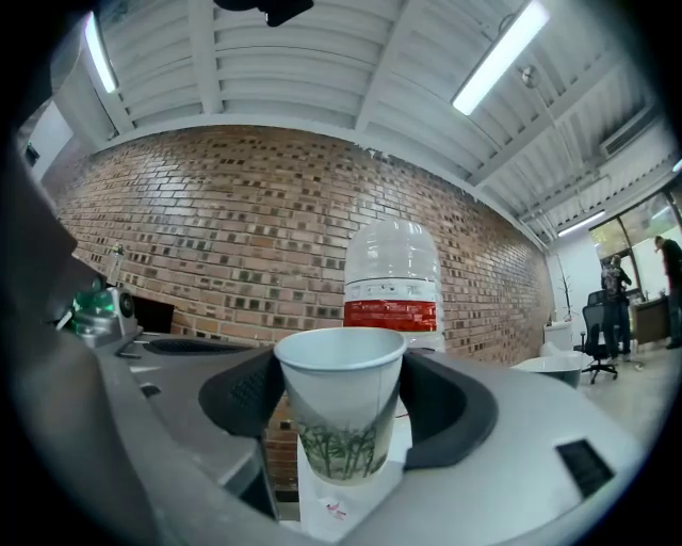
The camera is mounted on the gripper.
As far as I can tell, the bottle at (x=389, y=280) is 30 cm from the camera.
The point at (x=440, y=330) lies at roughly 28 cm from the camera.
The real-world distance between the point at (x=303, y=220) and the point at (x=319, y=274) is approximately 31 cm.
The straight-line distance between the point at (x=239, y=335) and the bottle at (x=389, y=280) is 67 cm.
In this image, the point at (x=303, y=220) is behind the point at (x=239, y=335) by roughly 24 cm.
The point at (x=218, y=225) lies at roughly 70 cm from the camera.
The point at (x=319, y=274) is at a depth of 77 cm.
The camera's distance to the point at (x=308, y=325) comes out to 69 cm.
